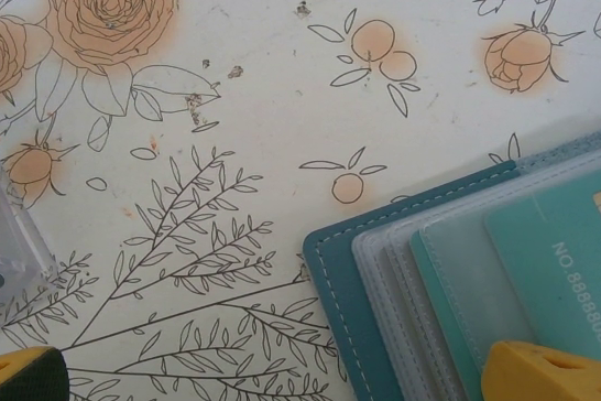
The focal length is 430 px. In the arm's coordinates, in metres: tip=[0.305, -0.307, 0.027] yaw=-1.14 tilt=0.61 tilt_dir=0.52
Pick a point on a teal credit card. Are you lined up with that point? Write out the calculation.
Teal credit card: pixel (557, 238)
Spot straight below the gripper: (278, 351)
Offset right in the picture ≈ 0.064 m
Offset up in the picture ≈ 0.027 m
Picture right, in the arm's axes = (cos(yaw), sin(yaw)) = (cos(-1.14), sin(-1.14)) = (0.418, -0.909)
Picture up, in the arm's axes = (-sin(yaw), cos(yaw)) = (0.909, 0.418)
Move = offset right · picture right + offset up · picture up = 0.064 · (0.418, -0.909) + 0.027 · (0.909, 0.418) = (0.051, -0.047) m
New position = tip + move = (0.305, -0.307) + (0.051, -0.047) = (0.356, -0.354) m
Length of the move = √(0.051² + (-0.047)²) = 0.069 m
Lined up (within 0.02 m)? 0.069 ≥ 0.02, so no
